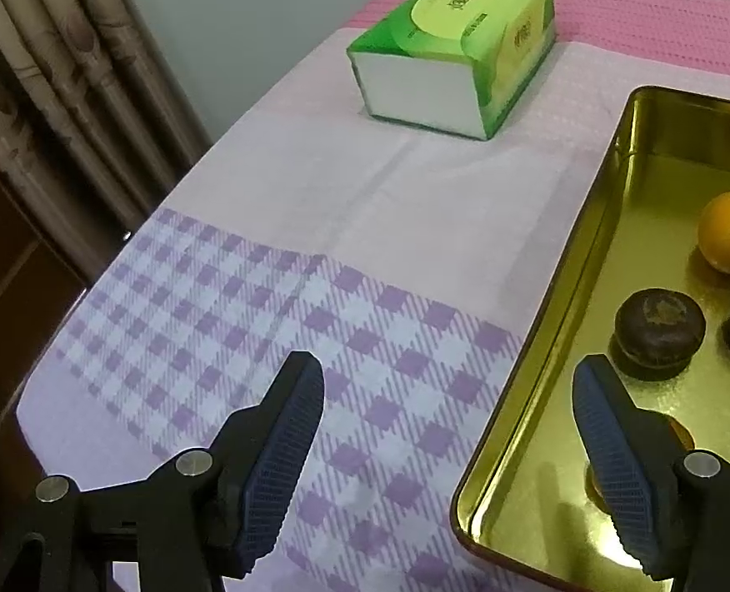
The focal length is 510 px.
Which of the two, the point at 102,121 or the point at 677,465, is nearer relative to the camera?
the point at 677,465

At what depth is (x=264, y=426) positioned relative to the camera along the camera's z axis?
0.307ft

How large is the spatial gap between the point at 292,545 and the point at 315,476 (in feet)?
0.10

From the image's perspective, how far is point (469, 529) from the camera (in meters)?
0.16

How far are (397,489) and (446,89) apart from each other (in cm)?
22.3

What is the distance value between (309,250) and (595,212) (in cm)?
15.5

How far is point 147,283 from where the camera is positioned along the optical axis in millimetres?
324

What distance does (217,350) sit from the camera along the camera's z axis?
27.3 cm

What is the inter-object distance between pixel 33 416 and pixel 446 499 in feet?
0.91

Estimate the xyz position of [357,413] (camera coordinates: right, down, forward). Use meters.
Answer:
(-0.004, 0.050, 0.218)

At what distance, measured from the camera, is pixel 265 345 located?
0.850 feet

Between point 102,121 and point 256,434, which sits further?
point 102,121

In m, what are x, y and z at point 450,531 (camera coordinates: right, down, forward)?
(0.029, 0.091, 0.181)

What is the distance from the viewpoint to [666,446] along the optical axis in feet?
0.25

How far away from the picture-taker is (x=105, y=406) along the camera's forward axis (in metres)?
0.28

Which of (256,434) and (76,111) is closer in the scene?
(256,434)

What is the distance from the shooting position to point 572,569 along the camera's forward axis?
161mm
